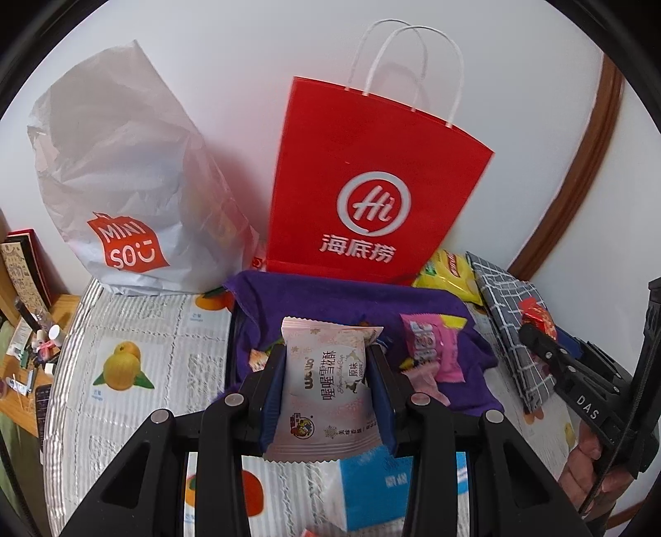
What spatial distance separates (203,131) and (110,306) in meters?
0.28

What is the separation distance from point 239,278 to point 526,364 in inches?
18.97

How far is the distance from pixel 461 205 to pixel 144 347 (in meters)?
0.43

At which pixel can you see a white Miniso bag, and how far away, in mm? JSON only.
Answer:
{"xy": [124, 186], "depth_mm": 152}

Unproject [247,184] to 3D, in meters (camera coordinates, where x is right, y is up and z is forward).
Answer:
(-0.117, 0.153, 0.346)

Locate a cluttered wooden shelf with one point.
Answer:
[29,363]

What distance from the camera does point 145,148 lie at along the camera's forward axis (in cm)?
14.4

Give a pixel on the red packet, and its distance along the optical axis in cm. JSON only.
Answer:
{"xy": [538, 320], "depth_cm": 15.6}

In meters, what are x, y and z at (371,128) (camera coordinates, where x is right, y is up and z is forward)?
(0.043, 0.151, 0.205)

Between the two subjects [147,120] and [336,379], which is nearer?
[336,379]

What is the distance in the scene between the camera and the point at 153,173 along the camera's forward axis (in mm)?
164

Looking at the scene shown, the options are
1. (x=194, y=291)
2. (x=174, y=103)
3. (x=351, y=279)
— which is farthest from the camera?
(x=351, y=279)

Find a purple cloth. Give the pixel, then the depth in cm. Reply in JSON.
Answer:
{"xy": [338, 298], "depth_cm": 35.8}

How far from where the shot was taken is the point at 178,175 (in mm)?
184

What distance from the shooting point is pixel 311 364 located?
4.40 inches

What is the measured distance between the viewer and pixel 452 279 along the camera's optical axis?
420 mm

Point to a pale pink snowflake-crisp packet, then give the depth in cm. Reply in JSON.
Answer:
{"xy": [326, 383], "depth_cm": 10.7}

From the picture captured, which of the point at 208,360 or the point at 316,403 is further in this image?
the point at 208,360

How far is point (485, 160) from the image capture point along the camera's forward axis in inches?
8.75

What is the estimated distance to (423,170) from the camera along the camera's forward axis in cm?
24.0

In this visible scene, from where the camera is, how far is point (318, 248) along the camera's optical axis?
12.43 inches

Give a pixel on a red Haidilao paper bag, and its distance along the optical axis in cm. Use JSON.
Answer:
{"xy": [372, 186], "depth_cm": 25.5}

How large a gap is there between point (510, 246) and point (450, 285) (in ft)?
1.06
